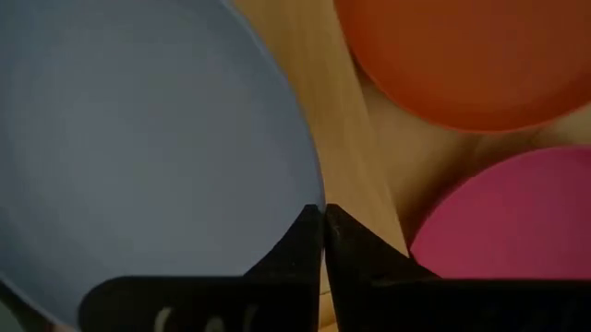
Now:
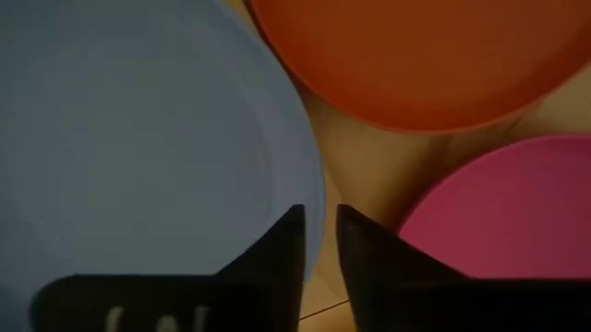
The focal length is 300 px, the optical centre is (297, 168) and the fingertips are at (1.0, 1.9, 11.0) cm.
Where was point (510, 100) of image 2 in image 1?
[537, 112]
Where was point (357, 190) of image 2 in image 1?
[389, 181]
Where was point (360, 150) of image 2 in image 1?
[398, 142]
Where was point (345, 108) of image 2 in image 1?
[398, 99]
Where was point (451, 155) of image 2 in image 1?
[478, 154]
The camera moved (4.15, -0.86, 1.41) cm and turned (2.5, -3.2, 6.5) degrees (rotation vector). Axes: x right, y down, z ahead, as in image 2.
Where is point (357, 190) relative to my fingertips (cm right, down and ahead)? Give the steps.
Match in image 1: (389, 181)
Lens distortion: small
Corrected for the turn = (389, 181) rotated by (-2.5, 3.2, -6.5) degrees = (410, 183)
Shift in x = 410 - 357 = 53 px
Pixels from centre = 410 - 297 = 113 px
Depth = (focal length × move right - pixels from centre × move ahead) / shift = (300 × 4.15 - 113 × 1.41) / 53 = (1245 - 159.33) / 53 = 1085.67 / 53 = 20.5 cm
Right of the camera = (x - centre x) × depth / focal length = (357 - 297) × 20.5 / 300 = 4.1 cm
Down from the camera = (y - centre y) × depth / focal length = (190 - 168) × 20.5 / 300 = 1.5 cm
From the fingertips = (right, down, depth) - fingertips = (4.1, 1.5, 20.5) - (1.0, 1.9, 11.0) = (3.1, -0.4, 9.5) cm
If I closed now, would that point be between the fingertips? no
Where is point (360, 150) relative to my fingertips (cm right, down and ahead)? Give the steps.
Match in image 1: (398, 142)
Lens distortion: small
Corrected for the turn = (398, 142) rotated by (-2.5, 3.2, -6.5) degrees = (414, 142)
Shift in x = 414 - 360 = 54 px
Pixels from centre = 414 - 297 = 117 px
Depth = (focal length × move right - pixels from centre × move ahead) / shift = (300 × 4.15 - 117 × 1.41) / 54 = (1245 - 164.97) / 54 = 1080.03 / 54 = 20.0 cm
Right of the camera = (x - centre x) × depth / focal length = (360 - 297) × 20.0 / 300 = 4.2 cm
Down from the camera = (y - centre y) × depth / focal length = (150 - 168) × 20.0 / 300 = -1.2 cm
From the fingertips = (right, down, depth) - fingertips = (4.2, -1.2, 20.0) - (1.0, 1.9, 11.0) = (3.2, -3.1, 9.0) cm
If I closed now, would that point be between the fingertips? no
